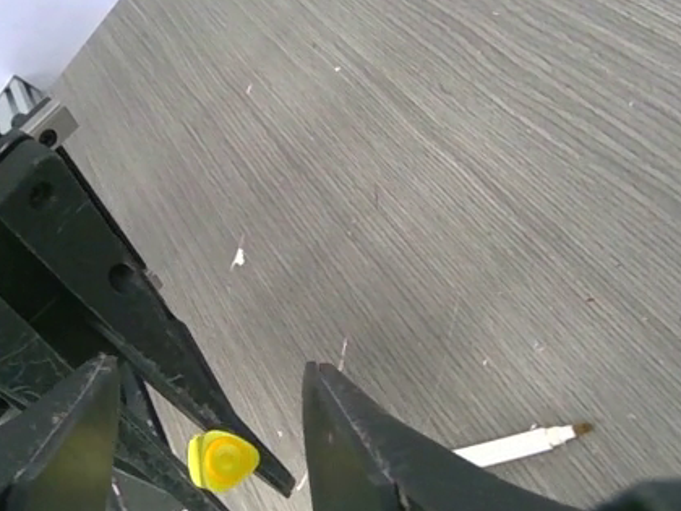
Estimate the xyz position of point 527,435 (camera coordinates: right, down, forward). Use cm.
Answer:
(7.4, 7.3, 29.7)

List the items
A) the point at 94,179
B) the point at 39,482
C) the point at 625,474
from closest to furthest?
the point at 39,482, the point at 625,474, the point at 94,179

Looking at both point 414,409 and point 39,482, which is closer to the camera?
point 39,482

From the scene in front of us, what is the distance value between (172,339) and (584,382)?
0.589ft

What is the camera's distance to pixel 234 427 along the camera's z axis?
19.5 centimetres

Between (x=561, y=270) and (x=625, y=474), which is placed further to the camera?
(x=561, y=270)

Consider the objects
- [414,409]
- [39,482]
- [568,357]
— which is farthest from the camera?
[414,409]

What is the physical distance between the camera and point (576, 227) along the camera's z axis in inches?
12.69

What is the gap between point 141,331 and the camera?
0.19m

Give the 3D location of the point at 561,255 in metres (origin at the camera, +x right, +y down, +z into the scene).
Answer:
(0.092, 0.001, 0.321)

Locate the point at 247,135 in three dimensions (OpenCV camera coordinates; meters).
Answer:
(-0.062, -0.077, 0.455)

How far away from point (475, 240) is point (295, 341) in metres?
0.11

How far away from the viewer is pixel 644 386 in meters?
0.29

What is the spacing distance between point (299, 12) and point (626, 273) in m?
0.27

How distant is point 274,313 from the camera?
39.3 centimetres

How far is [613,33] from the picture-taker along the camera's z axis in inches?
13.61

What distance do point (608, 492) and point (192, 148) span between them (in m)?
0.33

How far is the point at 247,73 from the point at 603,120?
0.776 feet

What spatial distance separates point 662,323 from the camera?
0.957ft

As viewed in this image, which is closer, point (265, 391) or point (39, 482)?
point (39, 482)

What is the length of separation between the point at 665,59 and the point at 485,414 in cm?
17.0

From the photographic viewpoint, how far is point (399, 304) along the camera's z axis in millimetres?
354

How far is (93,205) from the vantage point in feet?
0.59
